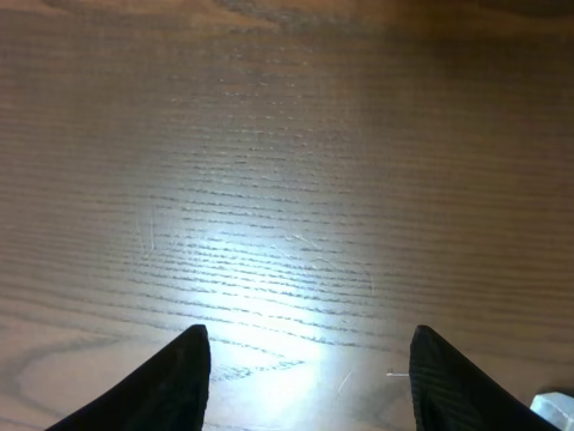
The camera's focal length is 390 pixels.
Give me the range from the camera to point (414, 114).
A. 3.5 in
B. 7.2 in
B

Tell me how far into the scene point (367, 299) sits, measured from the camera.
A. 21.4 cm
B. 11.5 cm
A

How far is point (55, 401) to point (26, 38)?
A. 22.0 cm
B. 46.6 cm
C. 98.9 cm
A

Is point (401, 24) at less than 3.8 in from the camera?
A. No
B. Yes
A

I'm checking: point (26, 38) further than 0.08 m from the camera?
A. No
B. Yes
B

